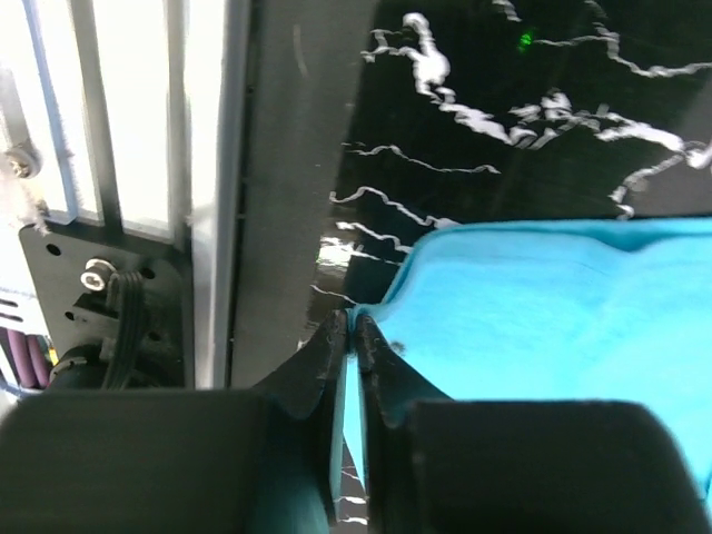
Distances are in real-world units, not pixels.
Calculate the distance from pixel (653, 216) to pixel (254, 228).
6.2 inches
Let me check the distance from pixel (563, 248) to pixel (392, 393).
4.3 inches
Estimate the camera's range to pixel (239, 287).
8.7 inches
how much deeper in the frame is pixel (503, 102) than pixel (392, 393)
2.1 inches
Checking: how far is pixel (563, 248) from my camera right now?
6.3 inches
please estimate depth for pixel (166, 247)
7.2 inches
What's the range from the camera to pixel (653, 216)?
6.0 inches
